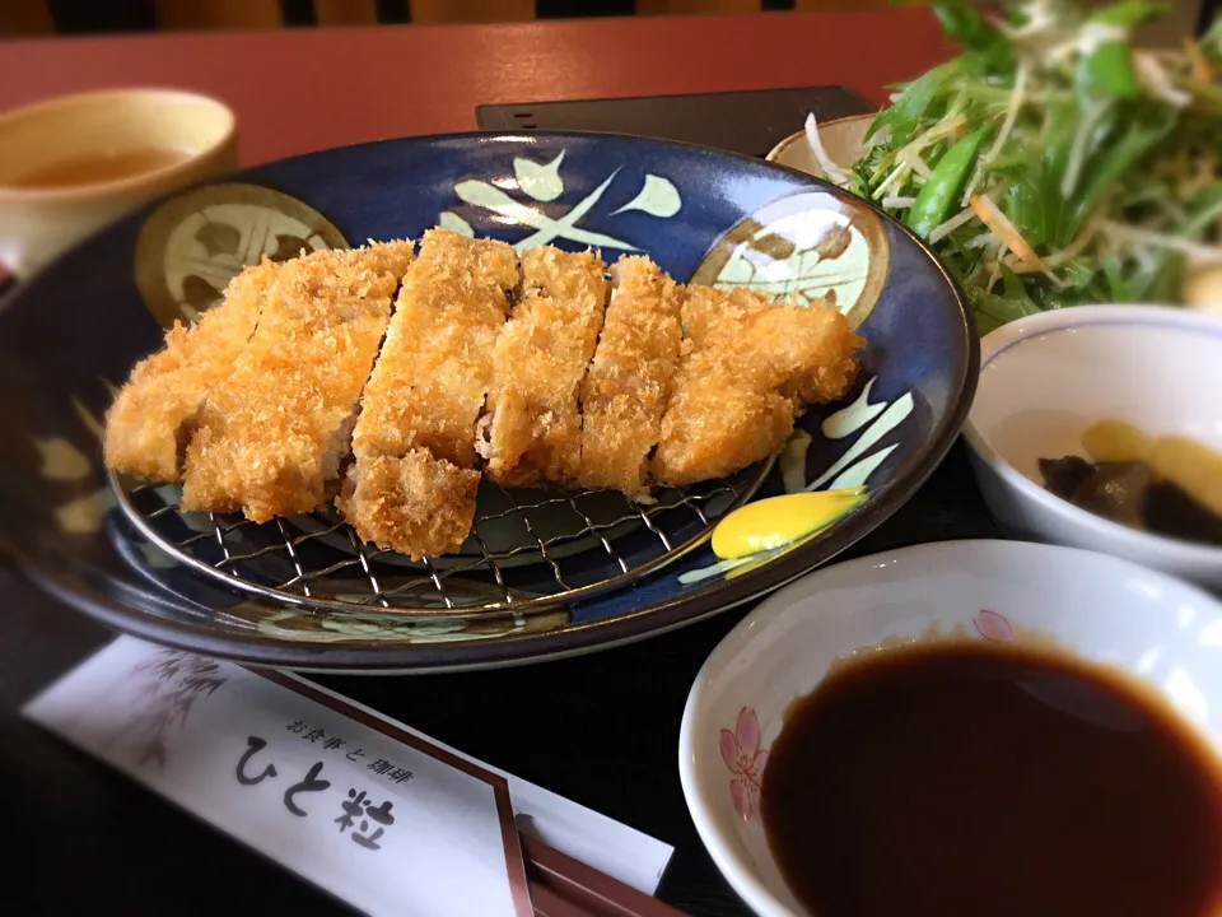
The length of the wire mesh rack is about 143 millimetres.
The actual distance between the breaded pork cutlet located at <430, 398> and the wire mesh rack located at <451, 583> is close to 48 millimetres.
